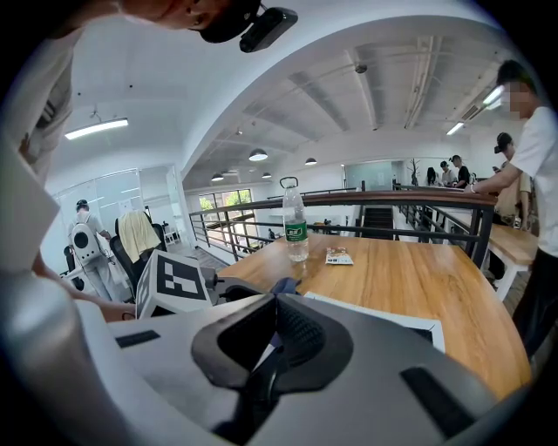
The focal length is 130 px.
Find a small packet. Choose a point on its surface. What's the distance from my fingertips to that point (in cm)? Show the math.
Where the fingertips would meet: at (271, 289), depth ≈ 10.7 cm
Small packet: at (336, 256), depth ≈ 47.6 cm
Forward = object depth - fingertip depth = 47.6 - 10.7 = 36.9 cm
Right of the fingertips ≈ 22.4 cm
Down from the fingertips ≈ 5.7 cm
Distance = √(forward² + right² + down²) = √(36.9² + 22.4² + 5.7²) = 43.5 cm
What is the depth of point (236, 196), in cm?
611.7
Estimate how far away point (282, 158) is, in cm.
600.0
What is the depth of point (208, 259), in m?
2.533
